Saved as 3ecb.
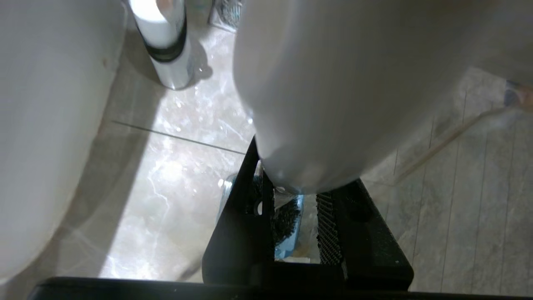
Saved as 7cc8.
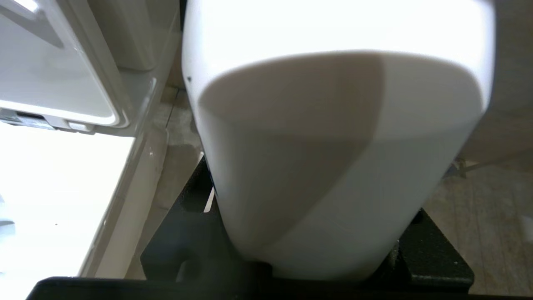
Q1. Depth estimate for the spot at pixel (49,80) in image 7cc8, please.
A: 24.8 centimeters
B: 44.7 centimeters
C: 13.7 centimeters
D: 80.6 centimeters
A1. A

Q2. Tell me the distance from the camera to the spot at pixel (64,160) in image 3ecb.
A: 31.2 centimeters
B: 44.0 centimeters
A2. B

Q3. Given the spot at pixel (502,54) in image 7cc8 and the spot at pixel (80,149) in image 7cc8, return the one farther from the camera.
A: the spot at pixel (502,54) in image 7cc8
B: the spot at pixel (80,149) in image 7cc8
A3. A

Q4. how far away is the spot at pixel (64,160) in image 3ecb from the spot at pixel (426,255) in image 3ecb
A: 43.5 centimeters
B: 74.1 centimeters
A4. B

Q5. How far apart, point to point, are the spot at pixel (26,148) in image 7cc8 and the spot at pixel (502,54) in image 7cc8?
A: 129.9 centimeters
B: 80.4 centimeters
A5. B

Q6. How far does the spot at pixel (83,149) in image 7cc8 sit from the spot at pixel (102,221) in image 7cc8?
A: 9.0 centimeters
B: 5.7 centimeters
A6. A

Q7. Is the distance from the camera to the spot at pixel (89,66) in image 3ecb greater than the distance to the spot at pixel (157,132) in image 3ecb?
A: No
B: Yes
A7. A

